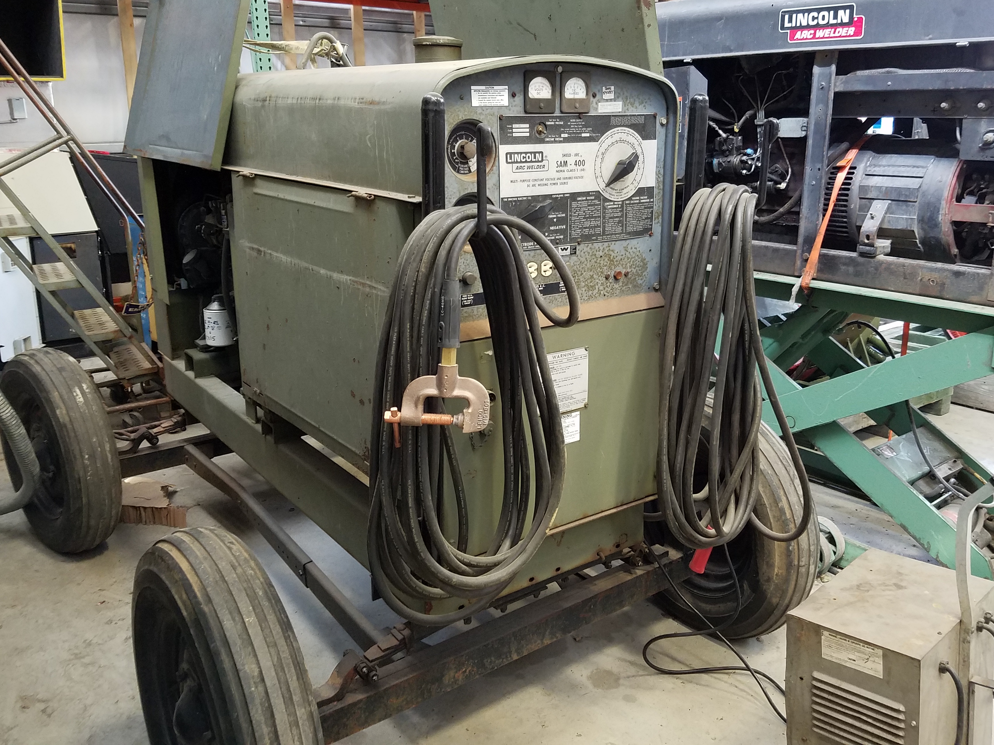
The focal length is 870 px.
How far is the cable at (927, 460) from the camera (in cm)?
299.9
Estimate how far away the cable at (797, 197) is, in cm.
316.2
